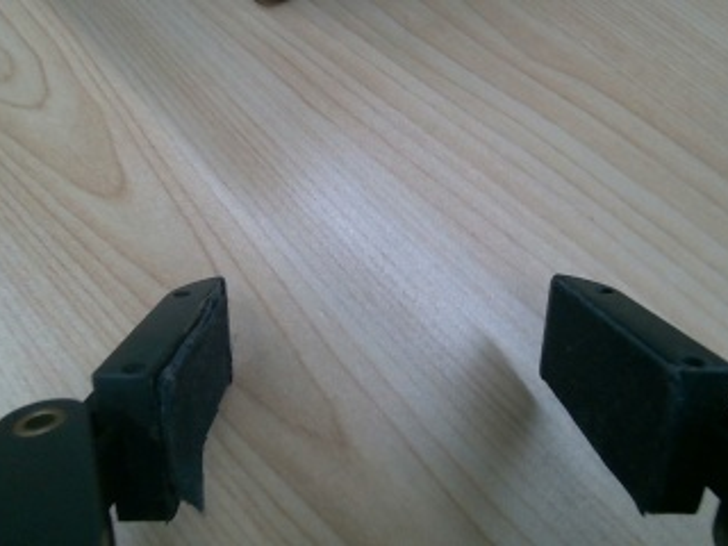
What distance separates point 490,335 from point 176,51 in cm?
12.2

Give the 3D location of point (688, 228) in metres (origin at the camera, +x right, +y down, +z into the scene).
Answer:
(0.093, -0.013, 0.144)

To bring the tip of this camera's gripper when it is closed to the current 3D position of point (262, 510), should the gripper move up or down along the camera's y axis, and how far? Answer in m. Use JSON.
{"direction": "down", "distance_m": 0.041}

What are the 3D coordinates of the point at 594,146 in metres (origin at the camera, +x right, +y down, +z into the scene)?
(0.070, -0.038, 0.151)

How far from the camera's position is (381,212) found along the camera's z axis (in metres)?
0.13

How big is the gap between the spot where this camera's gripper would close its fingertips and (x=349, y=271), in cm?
1.7

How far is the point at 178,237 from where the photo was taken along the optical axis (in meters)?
0.12

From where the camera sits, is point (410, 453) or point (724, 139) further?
point (724, 139)

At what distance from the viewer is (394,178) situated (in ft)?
0.45

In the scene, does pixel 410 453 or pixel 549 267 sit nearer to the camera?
pixel 410 453

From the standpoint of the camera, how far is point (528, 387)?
0.12m

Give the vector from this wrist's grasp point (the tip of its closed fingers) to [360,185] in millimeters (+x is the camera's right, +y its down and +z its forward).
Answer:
(-6, -32, 23)

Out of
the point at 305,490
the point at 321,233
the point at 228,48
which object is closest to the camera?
the point at 305,490

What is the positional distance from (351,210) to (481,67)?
69mm

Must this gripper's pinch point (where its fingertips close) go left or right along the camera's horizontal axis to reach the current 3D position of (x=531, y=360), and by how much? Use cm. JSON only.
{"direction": "right", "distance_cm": 3.6}

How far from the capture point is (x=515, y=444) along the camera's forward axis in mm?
114

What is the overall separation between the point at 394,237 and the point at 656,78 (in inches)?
4.36

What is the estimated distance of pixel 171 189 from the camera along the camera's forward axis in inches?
5.00

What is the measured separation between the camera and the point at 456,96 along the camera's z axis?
0.15 m

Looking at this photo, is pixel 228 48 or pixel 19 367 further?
pixel 228 48

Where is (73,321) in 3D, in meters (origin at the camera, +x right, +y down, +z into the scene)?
(-0.067, 0.011, 0.111)

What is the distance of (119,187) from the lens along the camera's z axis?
12.5cm

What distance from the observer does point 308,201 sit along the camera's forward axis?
13.1 centimetres

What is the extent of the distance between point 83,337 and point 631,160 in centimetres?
15.8

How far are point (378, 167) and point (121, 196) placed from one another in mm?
68

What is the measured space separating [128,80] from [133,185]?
0.04 meters

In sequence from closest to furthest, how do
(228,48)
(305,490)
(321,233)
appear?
(305,490) < (321,233) < (228,48)
